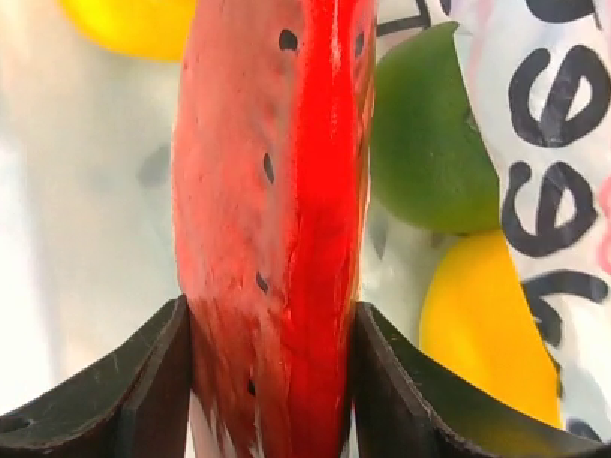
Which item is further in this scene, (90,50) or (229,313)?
(90,50)

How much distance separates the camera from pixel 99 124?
0.235 m

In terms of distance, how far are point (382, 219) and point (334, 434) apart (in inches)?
6.03

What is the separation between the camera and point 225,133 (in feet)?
0.335

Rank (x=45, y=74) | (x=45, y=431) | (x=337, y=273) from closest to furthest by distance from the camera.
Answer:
(x=45, y=431)
(x=337, y=273)
(x=45, y=74)

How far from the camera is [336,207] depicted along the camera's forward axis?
85 millimetres

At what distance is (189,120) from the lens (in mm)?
121

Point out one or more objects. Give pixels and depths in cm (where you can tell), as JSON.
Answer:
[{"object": "green round fruit", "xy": [432, 130]}, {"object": "red watermelon slice", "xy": [276, 205], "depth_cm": 8.8}]

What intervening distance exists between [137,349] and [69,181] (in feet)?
0.491

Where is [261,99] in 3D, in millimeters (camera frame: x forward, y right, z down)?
(89, -7, -19)

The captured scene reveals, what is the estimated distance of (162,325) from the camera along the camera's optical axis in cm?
12.2

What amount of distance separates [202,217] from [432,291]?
14.4 cm

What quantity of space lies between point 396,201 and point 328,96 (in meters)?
0.151

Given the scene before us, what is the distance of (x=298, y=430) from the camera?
0.312ft

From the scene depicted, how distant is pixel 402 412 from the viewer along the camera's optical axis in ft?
0.283

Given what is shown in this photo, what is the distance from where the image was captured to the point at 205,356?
0.123m

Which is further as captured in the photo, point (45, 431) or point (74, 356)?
point (74, 356)

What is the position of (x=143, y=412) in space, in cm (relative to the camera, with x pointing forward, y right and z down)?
(8.6, -2.4, 2.7)
